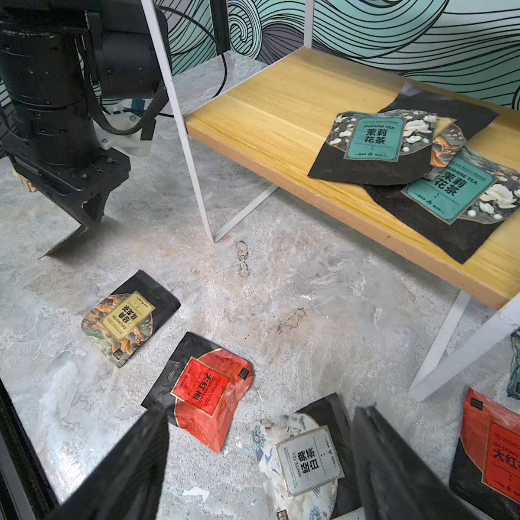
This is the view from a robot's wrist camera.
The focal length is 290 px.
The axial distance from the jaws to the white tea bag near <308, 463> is 86mm.
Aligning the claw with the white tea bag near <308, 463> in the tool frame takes 45mm to the right and 169mm down.
